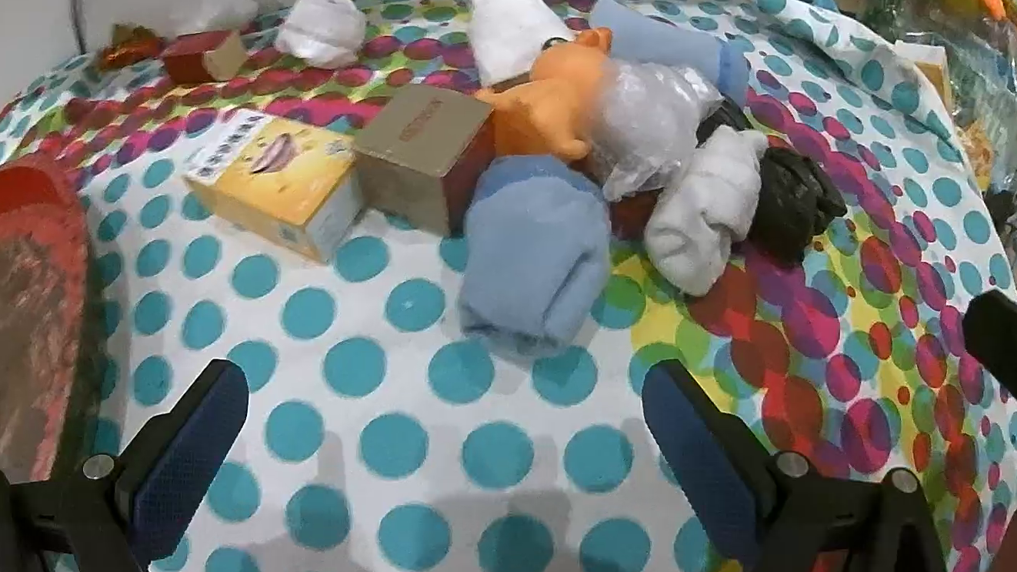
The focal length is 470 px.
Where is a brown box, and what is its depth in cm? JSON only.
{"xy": [425, 148], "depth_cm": 18.1}
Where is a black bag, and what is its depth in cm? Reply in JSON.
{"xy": [795, 198], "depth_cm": 15.8}
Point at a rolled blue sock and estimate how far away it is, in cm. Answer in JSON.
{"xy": [537, 259], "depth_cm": 14.5}
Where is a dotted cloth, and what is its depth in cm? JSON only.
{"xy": [371, 444], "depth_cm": 15.6}
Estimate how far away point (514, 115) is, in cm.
19.3
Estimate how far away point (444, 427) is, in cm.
15.8
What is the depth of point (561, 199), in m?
0.15
